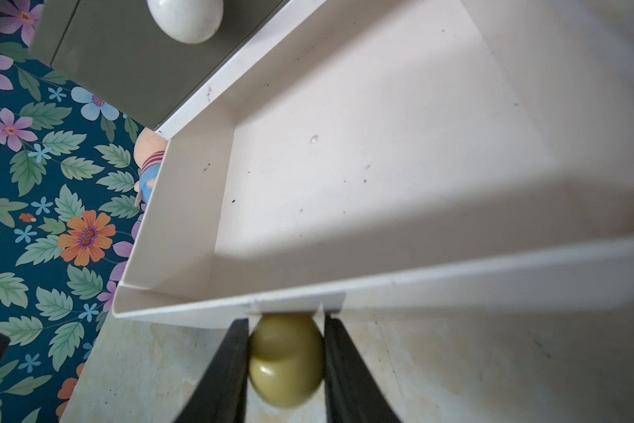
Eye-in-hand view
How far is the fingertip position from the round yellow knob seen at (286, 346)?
It's 15 millimetres.

